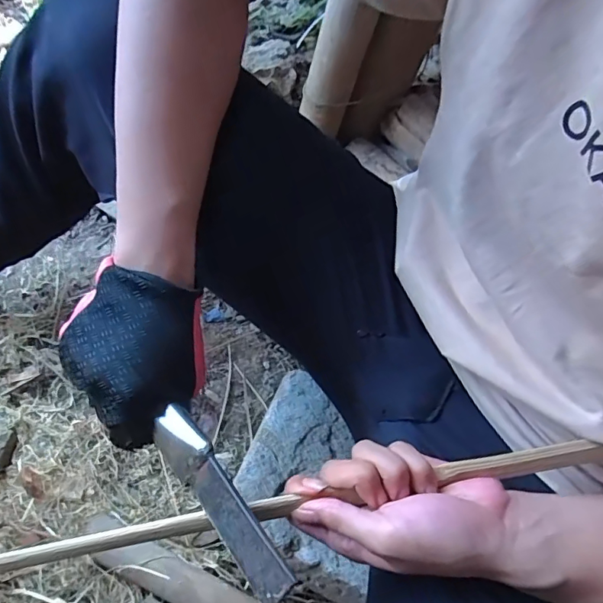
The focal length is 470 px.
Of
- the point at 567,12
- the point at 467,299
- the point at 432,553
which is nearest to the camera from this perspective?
the point at 567,12

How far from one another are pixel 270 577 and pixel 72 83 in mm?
380

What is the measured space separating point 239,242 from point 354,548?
10.46 inches

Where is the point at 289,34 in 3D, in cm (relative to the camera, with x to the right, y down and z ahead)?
(-3.5, -47.1, 93.5)

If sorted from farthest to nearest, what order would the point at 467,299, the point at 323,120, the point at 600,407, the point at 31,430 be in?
the point at 323,120 → the point at 31,430 → the point at 467,299 → the point at 600,407

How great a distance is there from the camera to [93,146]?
0.373 meters

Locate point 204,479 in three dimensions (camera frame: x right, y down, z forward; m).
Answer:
(-0.063, 0.116, 0.287)

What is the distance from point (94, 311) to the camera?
30.8 centimetres

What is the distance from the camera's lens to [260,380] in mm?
625

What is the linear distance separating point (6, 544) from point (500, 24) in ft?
2.016

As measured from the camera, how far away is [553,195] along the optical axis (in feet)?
0.876

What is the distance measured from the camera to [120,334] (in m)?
0.300

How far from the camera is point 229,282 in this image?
43.2 cm

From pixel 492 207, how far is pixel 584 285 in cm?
6.4

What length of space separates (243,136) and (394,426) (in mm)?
259

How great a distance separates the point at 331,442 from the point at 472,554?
244 mm

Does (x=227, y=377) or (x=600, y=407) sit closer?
(x=600, y=407)

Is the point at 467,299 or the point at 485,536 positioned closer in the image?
the point at 485,536

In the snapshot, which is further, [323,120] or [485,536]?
[323,120]

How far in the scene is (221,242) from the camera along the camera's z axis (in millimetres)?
422

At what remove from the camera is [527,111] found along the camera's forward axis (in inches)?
10.19

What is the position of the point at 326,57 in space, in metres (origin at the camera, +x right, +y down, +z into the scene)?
(0.020, -0.282, 0.620)

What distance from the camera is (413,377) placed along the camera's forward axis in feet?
1.246
